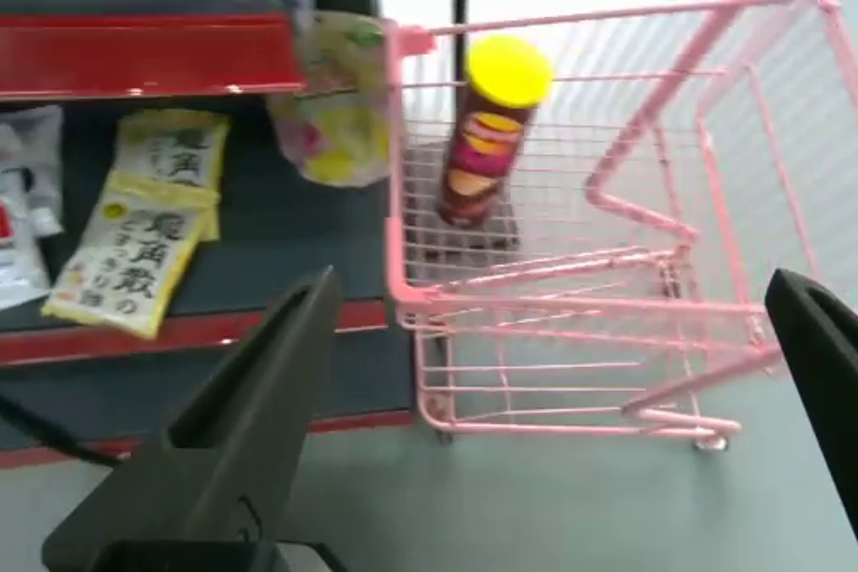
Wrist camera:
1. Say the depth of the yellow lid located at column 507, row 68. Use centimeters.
Estimated at 43.0 cm.
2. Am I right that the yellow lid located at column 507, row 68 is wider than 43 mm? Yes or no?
Yes
